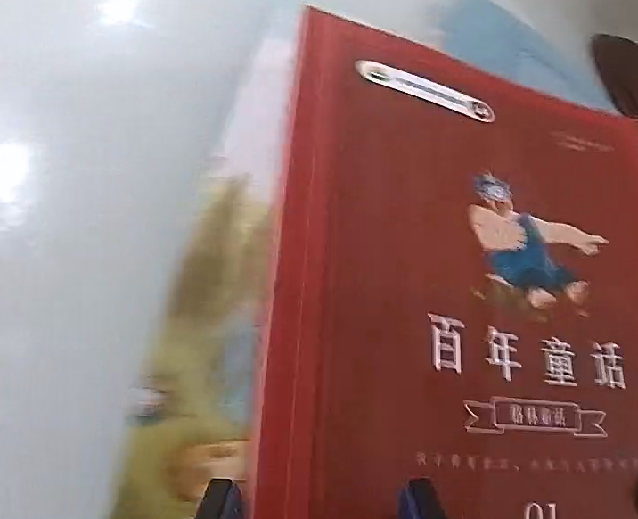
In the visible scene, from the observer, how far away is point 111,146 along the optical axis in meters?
0.158

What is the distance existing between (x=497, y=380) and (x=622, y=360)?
0.051 metres

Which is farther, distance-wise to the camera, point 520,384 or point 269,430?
point 520,384

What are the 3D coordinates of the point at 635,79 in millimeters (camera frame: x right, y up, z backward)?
(236, 147, -355)

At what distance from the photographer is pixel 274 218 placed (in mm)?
165

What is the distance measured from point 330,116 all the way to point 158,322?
0.288 ft

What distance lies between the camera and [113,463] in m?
0.122

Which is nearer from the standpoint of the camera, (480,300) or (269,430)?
(269,430)

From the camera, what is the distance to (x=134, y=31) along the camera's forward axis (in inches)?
7.05

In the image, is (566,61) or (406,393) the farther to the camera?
(566,61)

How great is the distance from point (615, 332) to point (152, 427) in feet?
0.493

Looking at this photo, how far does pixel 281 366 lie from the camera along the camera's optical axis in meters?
0.133

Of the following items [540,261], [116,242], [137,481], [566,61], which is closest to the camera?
[137,481]

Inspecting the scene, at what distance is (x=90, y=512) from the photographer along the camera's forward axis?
0.115m

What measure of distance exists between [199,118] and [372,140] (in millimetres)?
57

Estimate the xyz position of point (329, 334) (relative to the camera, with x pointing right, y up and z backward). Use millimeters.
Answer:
(3, -19, -141)

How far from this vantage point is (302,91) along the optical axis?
0.182m

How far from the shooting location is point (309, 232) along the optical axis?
155 mm

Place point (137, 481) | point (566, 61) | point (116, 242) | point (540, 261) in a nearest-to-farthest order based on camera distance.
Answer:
point (137, 481) → point (116, 242) → point (540, 261) → point (566, 61)

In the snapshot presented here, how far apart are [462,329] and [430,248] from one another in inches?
1.06

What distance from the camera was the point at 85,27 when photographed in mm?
171

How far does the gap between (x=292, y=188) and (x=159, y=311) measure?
0.052m

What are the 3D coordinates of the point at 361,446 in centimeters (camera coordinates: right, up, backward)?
(1.0, -4.5, -12.8)
